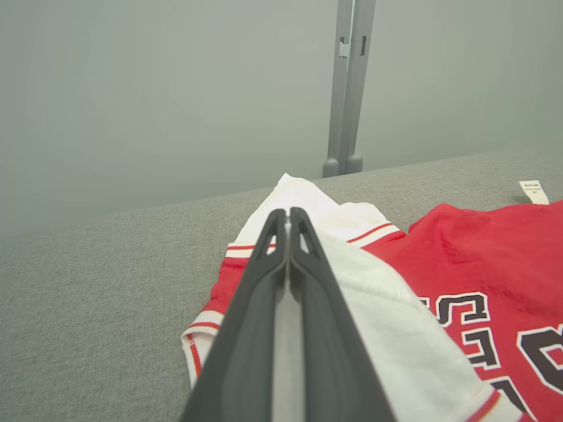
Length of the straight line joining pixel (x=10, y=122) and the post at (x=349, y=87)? ~64.0 cm.
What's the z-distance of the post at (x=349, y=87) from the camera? ~59.9 cm.
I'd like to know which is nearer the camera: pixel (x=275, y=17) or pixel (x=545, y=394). Pixel (x=545, y=394).
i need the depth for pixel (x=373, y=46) ~56.2 cm.
